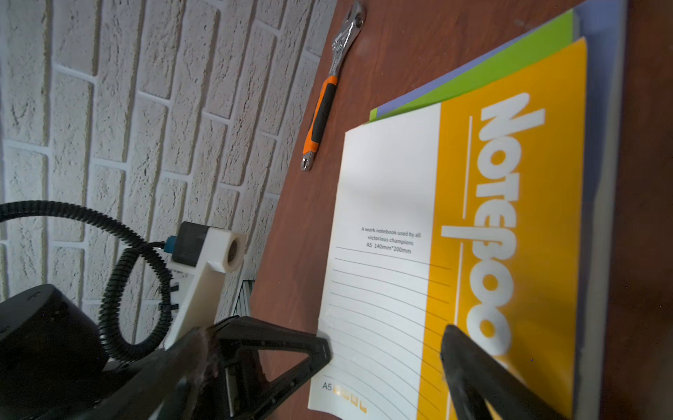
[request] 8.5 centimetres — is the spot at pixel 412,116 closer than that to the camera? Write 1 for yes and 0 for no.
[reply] 0
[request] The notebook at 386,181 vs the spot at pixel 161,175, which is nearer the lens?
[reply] I'd say the notebook at 386,181.
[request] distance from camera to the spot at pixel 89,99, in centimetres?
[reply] Around 34.1 centimetres.
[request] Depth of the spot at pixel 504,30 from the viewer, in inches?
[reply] It's about 5.1 inches away.
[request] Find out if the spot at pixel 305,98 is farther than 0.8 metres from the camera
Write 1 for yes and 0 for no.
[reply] 0
